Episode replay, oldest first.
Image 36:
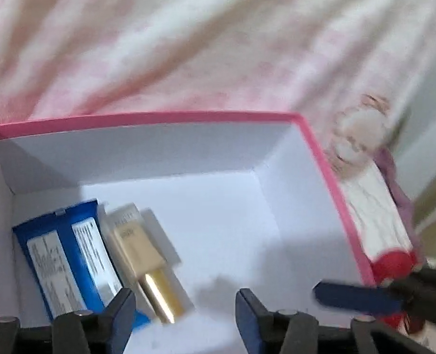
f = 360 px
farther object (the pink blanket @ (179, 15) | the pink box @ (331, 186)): the pink box
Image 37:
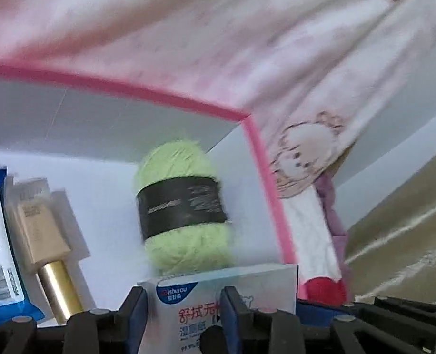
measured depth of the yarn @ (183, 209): 28 cm
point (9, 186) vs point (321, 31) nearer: point (9, 186)
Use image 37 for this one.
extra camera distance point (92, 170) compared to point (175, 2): 6 cm
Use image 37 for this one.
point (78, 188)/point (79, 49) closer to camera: point (79, 49)
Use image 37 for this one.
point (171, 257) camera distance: 28 cm
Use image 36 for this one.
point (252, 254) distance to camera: 37 cm
